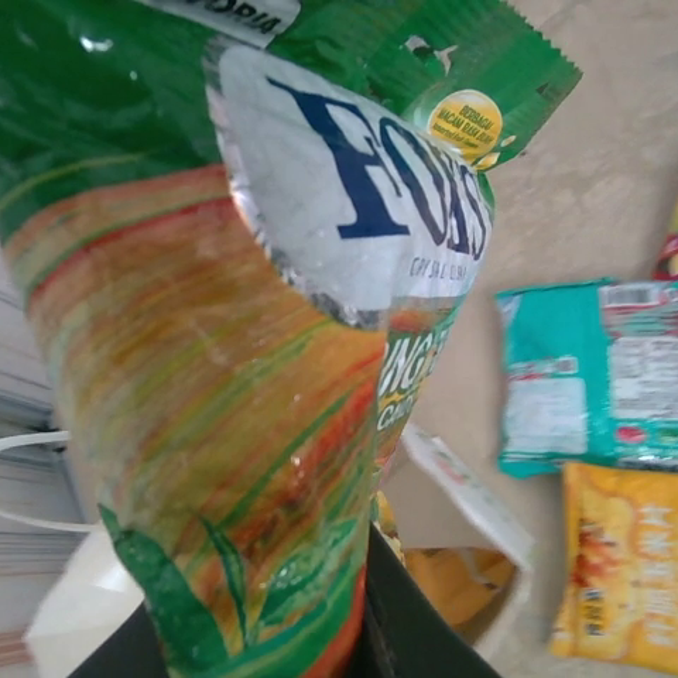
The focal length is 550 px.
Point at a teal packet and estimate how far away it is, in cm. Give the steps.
Pixel: (595, 352)
Endpoints: (596, 280), (601, 463)
Size in the image = sqrt((601 - 596)^2 + (463 - 280)^2) = 183 px
Physical size ≈ 13.9 cm
Depth = focal length * physical size / size in the image = 550 * 13.9 / 183 = 41.8 cm
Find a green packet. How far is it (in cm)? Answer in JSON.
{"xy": [243, 246], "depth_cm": 5.7}
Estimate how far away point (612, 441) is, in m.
0.392
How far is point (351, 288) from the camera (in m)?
0.065
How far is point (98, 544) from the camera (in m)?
0.295
